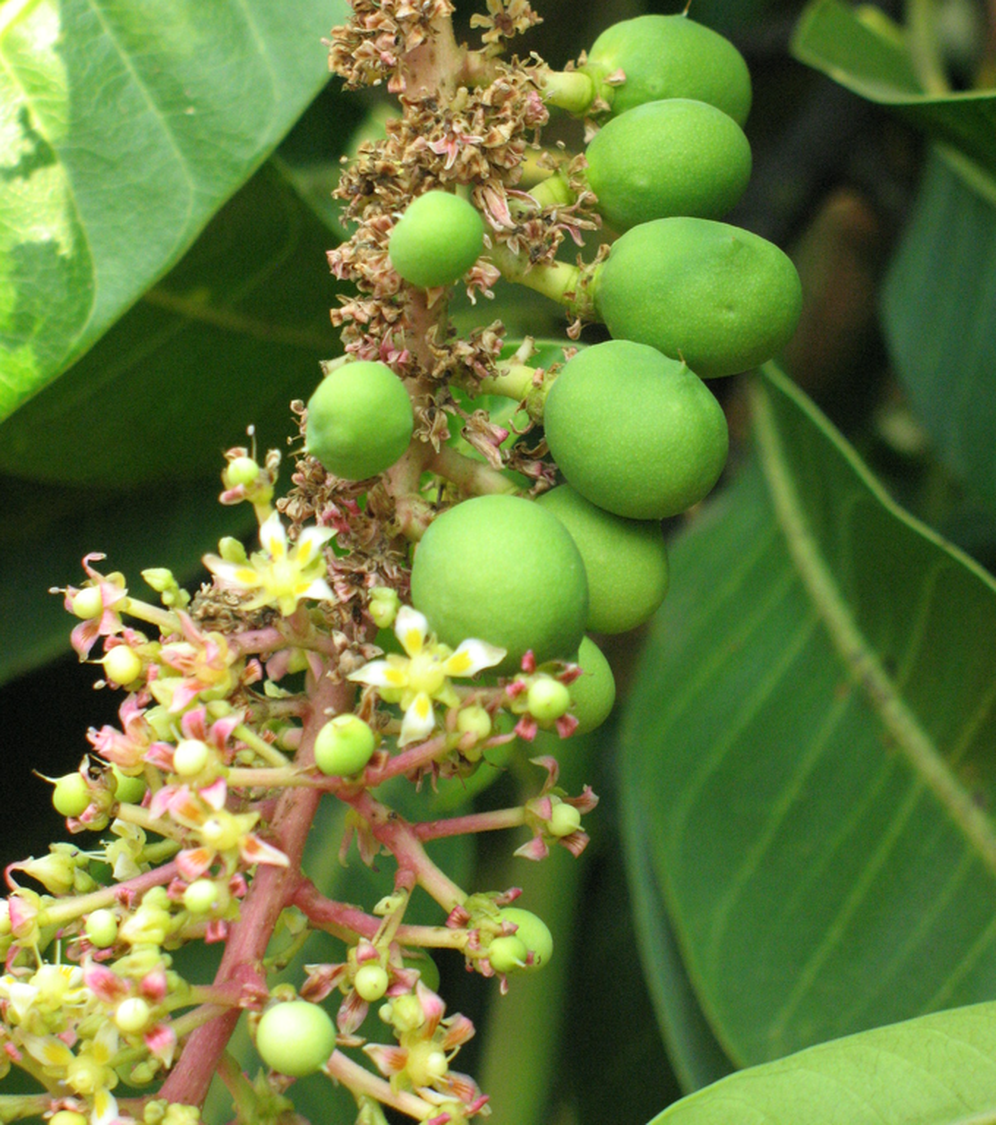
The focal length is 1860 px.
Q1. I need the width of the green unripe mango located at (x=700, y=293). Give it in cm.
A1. Best guess: 0.9 cm.

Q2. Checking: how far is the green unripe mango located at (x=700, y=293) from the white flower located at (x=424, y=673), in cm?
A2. Just about 3.1 cm.

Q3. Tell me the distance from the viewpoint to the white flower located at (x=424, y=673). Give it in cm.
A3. It's 10.6 cm away.

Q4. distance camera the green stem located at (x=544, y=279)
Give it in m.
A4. 0.125 m.

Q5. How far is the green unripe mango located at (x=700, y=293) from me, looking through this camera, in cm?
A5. Maybe 11.7 cm.

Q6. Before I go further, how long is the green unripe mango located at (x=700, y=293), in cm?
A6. It measures roughly 1.3 cm.

